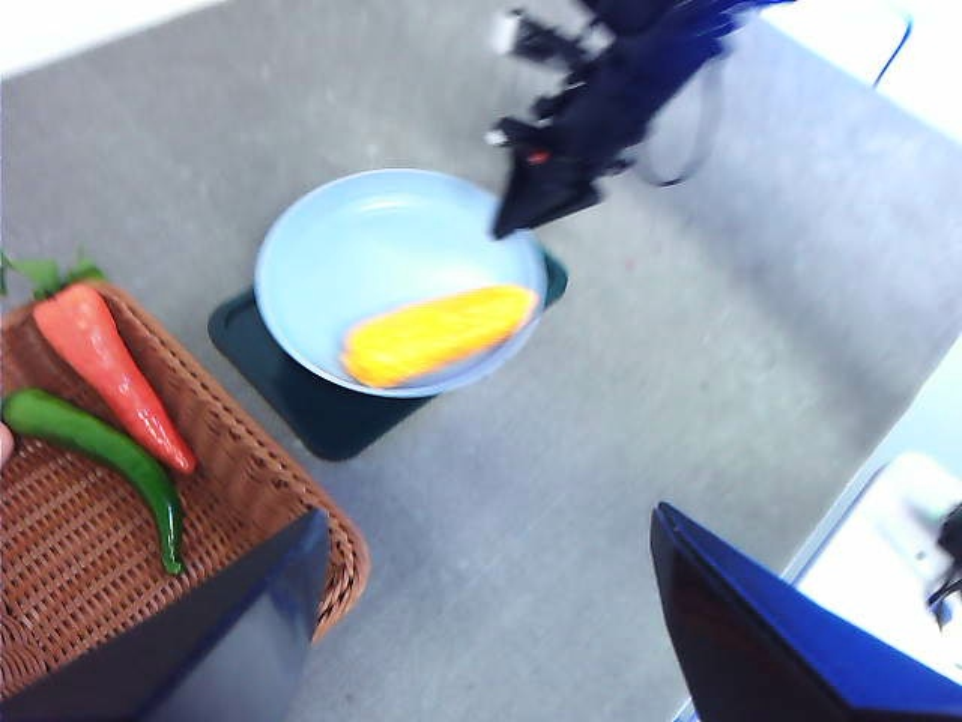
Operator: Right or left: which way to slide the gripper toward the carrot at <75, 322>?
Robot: left
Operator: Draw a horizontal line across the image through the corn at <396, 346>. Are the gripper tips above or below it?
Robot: below
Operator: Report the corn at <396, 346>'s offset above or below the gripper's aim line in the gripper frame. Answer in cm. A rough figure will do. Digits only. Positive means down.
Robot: 9
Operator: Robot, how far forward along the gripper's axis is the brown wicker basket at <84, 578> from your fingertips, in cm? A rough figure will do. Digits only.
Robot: 24
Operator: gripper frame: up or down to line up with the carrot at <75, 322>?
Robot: down
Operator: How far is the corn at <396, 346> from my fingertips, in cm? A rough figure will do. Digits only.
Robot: 38
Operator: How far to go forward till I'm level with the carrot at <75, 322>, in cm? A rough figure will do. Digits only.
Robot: 31
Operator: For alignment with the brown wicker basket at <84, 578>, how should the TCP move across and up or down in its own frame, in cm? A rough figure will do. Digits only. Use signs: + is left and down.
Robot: [25, 20]
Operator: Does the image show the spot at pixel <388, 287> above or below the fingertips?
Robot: above
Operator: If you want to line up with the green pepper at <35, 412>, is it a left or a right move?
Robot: left
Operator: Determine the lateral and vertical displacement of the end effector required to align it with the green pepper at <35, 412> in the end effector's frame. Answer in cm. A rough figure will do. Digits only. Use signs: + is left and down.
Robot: [29, 11]
